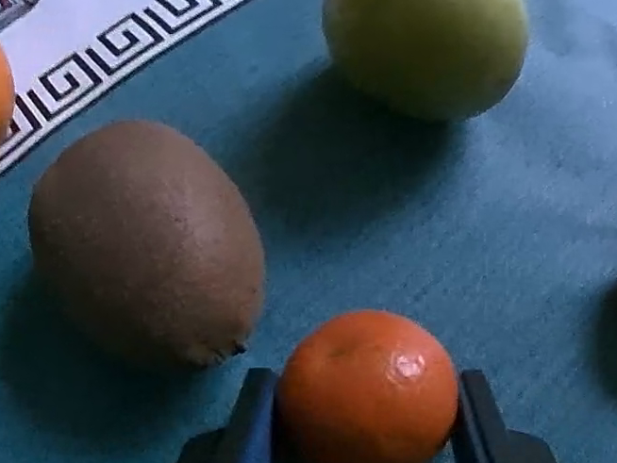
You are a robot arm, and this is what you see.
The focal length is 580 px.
<question>Suppose the orange fruit at (367, 389) and the brown kiwi switched positions. On which side of the orange fruit at (367, 389) would the brown kiwi then be, left or right?</question>
<answer>right</answer>
<question>Which way would a fan aimed from the brown kiwi at the orange fruit at (367, 389) push the air, right or left as seen by the camera?</question>
<answer>right</answer>
